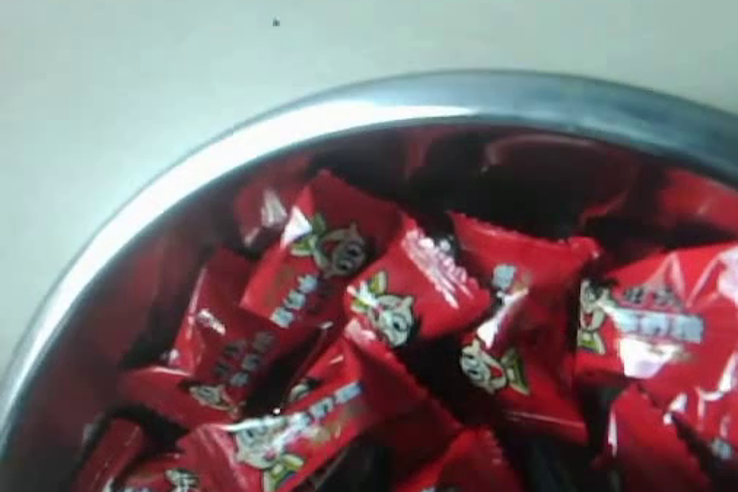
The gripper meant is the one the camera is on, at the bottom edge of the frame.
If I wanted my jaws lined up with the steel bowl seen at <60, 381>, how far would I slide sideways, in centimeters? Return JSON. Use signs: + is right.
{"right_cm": -8.7}
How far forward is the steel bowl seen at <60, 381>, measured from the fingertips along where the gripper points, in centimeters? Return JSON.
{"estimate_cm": 4.2}
